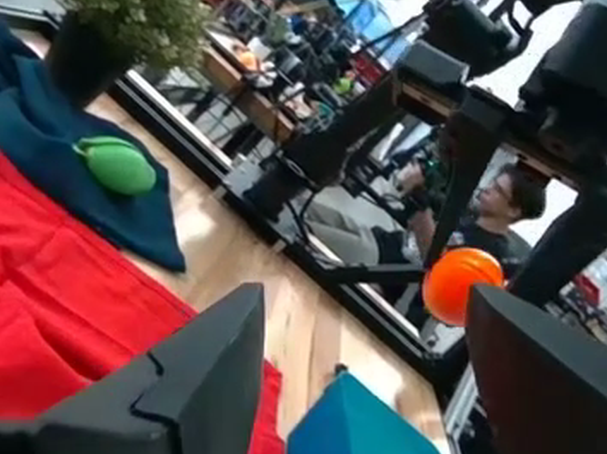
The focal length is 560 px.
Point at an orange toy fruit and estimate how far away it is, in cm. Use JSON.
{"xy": [465, 269], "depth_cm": 26.2}
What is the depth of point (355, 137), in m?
0.70
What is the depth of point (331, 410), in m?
0.40
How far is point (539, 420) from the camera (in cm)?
7.9
